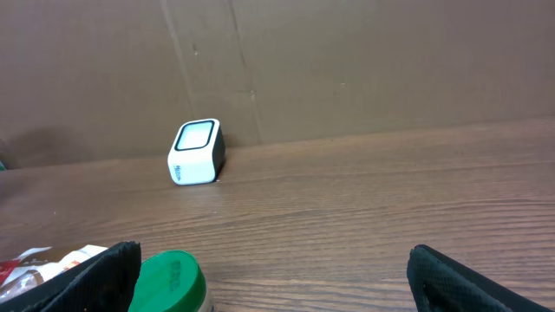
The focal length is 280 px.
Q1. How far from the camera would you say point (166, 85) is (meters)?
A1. Approx. 0.634 metres

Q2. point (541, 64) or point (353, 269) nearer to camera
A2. Point (353, 269)

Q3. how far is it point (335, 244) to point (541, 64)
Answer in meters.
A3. Approx. 0.496 metres

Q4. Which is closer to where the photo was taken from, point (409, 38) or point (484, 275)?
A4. Point (484, 275)

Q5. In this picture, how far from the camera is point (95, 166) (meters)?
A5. Approx. 0.722 metres

